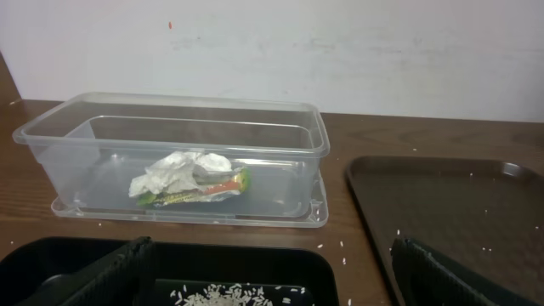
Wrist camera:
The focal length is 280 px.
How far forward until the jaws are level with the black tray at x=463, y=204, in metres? 0.228 metres
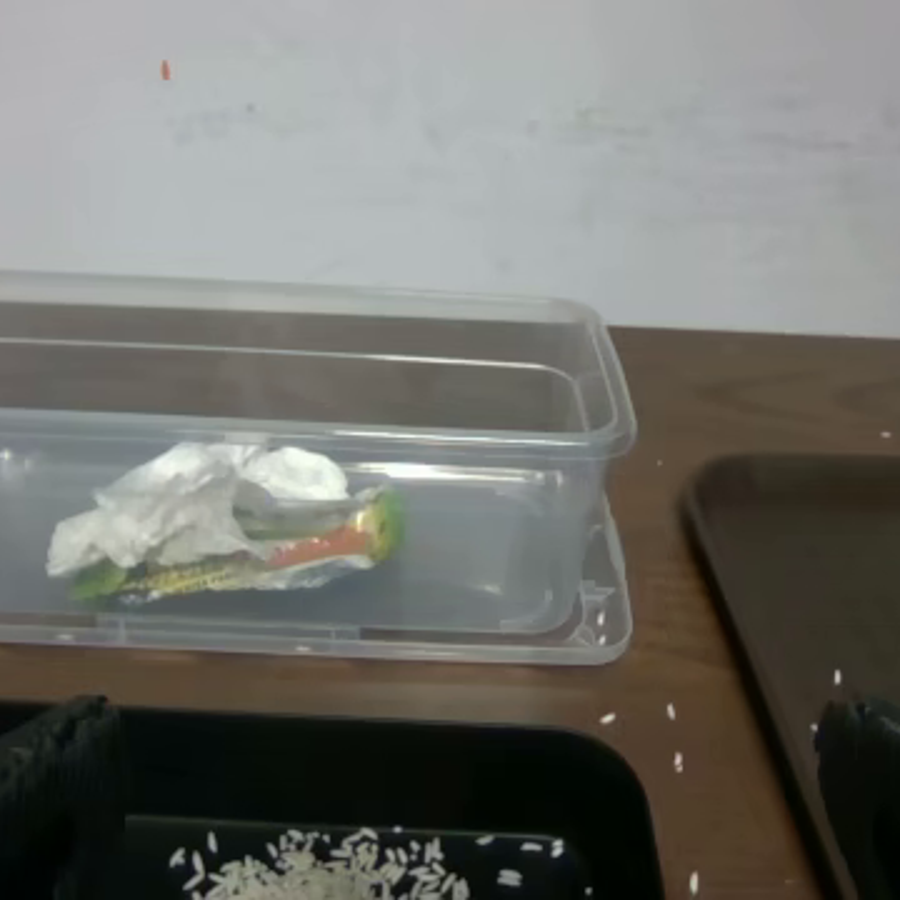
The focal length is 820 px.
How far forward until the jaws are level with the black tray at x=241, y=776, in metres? 0.111 metres
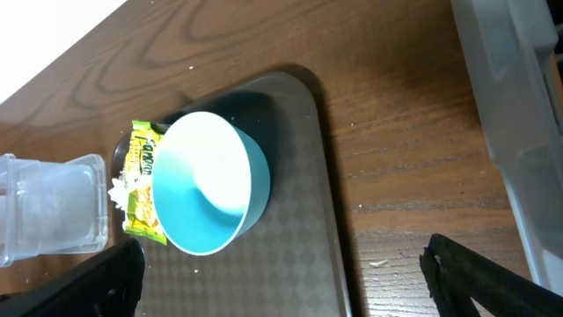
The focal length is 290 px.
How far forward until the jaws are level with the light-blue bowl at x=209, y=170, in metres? 0.189 metres
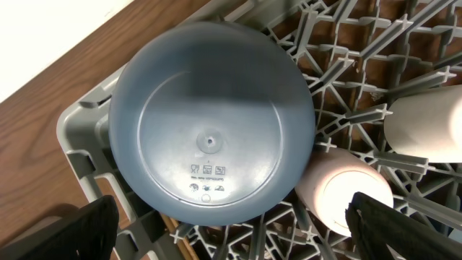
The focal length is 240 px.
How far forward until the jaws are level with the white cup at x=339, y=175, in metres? 0.077 metres
